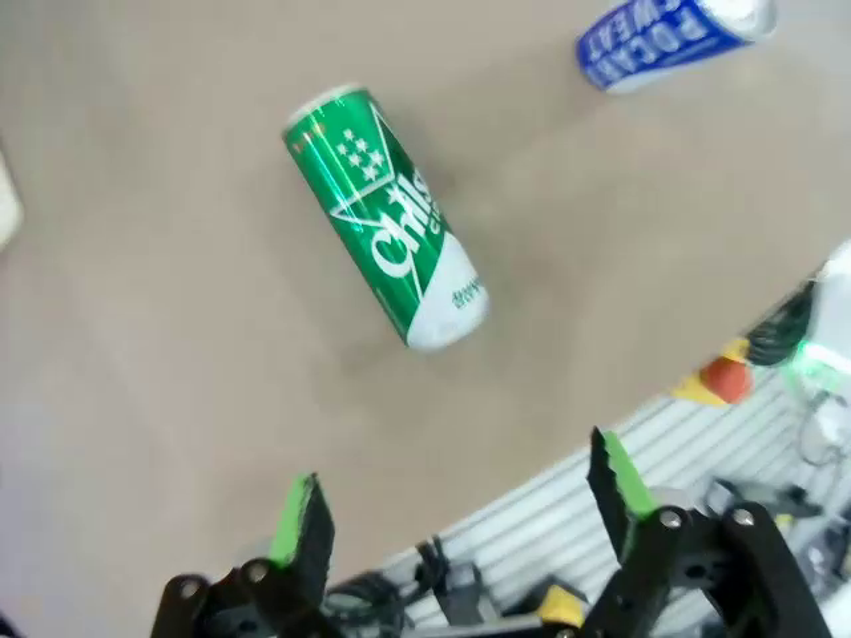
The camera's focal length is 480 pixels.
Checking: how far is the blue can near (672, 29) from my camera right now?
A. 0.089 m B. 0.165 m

B. 0.165 m

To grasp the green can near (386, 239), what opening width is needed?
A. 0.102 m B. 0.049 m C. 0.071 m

B. 0.049 m

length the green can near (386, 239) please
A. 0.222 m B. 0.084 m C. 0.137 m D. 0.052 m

C. 0.137 m

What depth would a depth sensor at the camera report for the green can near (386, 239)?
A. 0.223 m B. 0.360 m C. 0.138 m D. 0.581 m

A. 0.223 m

